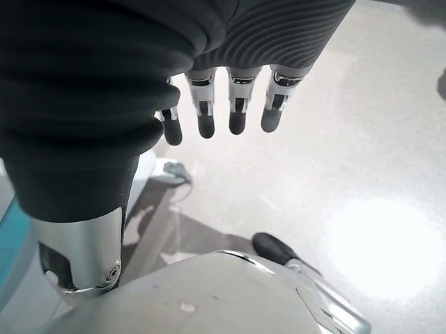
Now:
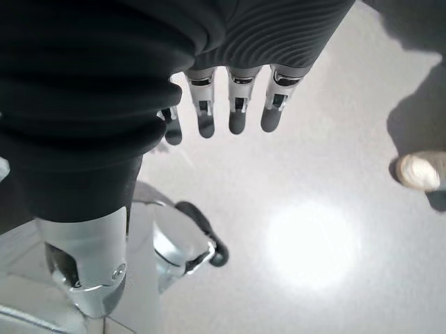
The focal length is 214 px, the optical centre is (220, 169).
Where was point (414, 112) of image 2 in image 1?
out of view
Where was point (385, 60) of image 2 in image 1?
[423, 43]
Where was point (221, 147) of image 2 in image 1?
[281, 171]
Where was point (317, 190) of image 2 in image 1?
[396, 189]
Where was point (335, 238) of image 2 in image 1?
[435, 236]
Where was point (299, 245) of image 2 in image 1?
[396, 253]
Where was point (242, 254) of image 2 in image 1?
[335, 274]
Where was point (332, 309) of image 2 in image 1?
out of view
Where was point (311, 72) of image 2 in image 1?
[348, 76]
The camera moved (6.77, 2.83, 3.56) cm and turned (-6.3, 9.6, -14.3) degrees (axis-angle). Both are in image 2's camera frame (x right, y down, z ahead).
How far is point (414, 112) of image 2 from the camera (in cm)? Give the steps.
Match in image 1: out of view, so can't triangulate
Depth ≈ 58.3 cm
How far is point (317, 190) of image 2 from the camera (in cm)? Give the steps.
Match in image 1: (396, 189)
Lens distortion: small
Without the rotation = (396, 189) rotated by (6.3, -9.6, 14.3) degrees = (335, 198)
Parallax in x = 335 − 317 = 18 px
Pixels from centre = 335 − 220 = 115 px
Depth = (focal length × move right − pixels from centre × move ahead) / parallax = (214 × 6.77 − 115 × 3.56) / 18 = (1448.78 − 409.4) / 18 = 1039.38 / 18 = 57.7 cm
